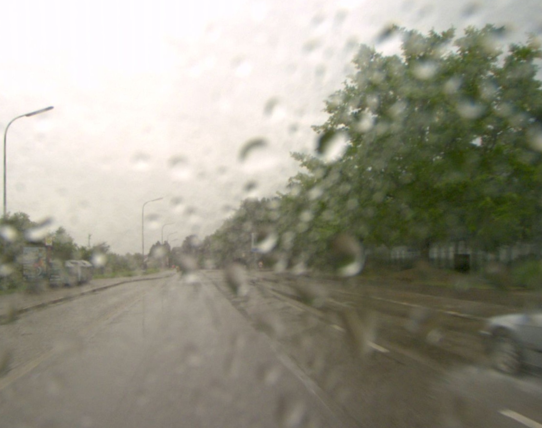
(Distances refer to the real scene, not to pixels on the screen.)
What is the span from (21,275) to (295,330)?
21.4 metres

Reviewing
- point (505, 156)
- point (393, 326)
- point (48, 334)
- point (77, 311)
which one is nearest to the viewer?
point (48, 334)

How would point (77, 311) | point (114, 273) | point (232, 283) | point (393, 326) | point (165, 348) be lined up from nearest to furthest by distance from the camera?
point (165, 348)
point (393, 326)
point (77, 311)
point (232, 283)
point (114, 273)

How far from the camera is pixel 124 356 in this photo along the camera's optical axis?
7.16 meters

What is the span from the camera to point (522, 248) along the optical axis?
3304 cm

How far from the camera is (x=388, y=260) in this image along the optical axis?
2158 inches

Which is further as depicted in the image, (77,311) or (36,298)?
(36,298)

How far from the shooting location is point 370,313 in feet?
45.4

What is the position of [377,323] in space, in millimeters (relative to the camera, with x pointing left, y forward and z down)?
(-2608, 11667, 2862)

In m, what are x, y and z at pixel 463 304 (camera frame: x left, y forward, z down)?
(-6.15, 15.55, 3.11)

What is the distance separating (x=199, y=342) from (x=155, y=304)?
862 centimetres

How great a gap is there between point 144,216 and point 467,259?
32.4 meters

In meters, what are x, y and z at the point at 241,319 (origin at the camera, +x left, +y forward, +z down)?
(0.91, 12.32, 3.04)

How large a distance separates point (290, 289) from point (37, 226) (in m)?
19.9

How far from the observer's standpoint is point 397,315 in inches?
517

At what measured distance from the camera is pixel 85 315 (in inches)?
512

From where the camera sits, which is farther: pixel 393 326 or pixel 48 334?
pixel 393 326

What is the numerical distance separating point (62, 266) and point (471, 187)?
2218cm

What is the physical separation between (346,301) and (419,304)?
2556 mm

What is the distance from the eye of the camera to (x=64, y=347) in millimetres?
7855

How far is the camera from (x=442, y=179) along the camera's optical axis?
27.9 meters

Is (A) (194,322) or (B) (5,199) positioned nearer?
(A) (194,322)

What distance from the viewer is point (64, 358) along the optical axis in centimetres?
698
